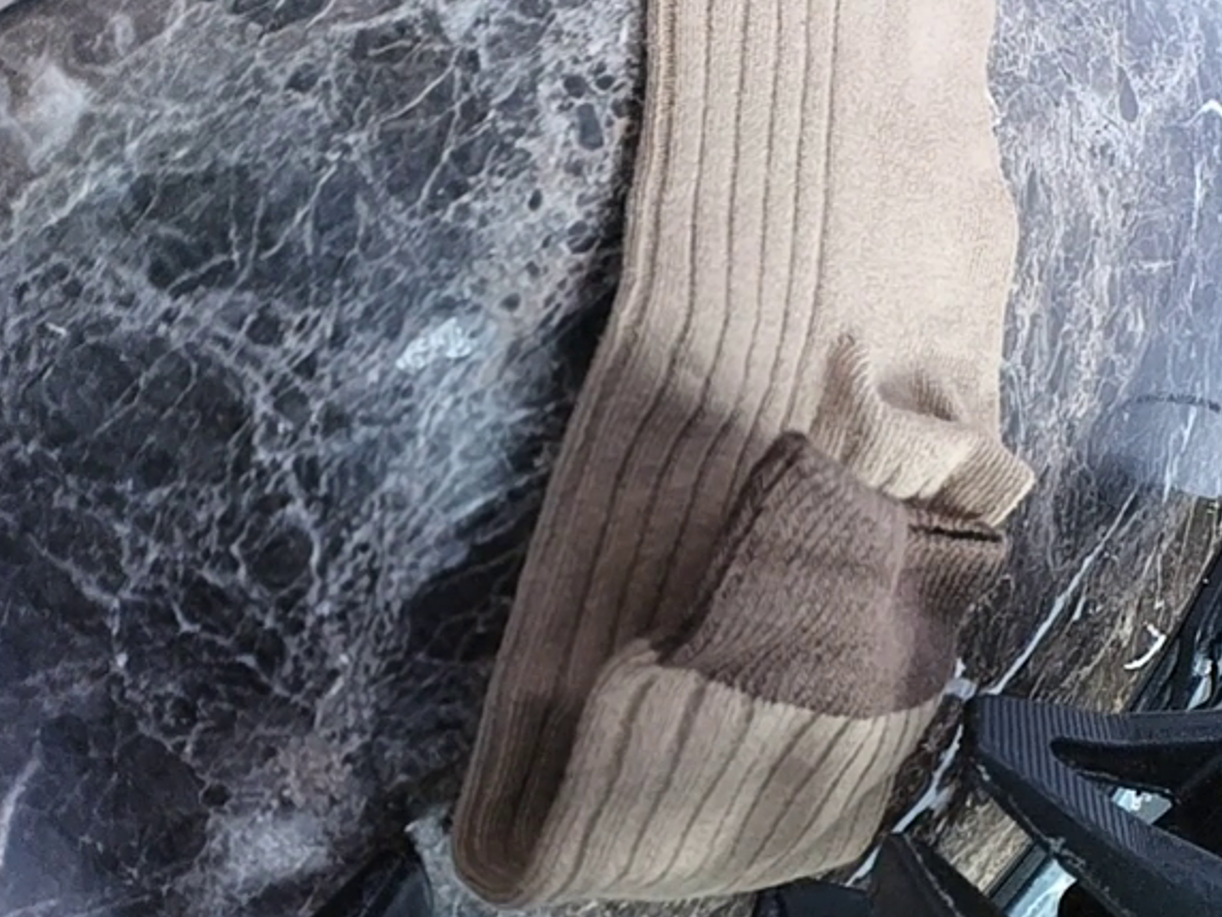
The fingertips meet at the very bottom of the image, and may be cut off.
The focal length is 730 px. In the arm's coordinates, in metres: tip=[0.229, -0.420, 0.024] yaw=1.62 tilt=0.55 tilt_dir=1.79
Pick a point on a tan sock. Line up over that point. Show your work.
Tan sock: pixel (729, 650)
Going straight down, the gripper lands at: (650, 886)
Gap right in the picture ≈ 0.009 m
Gap up in the picture ≈ 0.038 m
Picture right, in the arm's axes = (cos(yaw), sin(yaw)) = (cos(1.62), sin(1.62)) = (-0.049, 0.999)
Picture up, in the arm's axes = (-sin(yaw), cos(yaw)) = (-0.999, -0.049)
Move = gap right * picture right + gap up * picture up = 0.009 * (-0.049, 0.999) + 0.038 * (-0.999, -0.049) = (-0.038, 0.007) m
New position = tip + move = (0.229, -0.420) + (-0.038, 0.007) = (0.191, -0.413) m
Length of the move = sqrt((-0.038)^2 + 0.007^2) = 0.039 m
Lined up to begin with (within 0.02 m)? 0.039 >= 0.02, so no
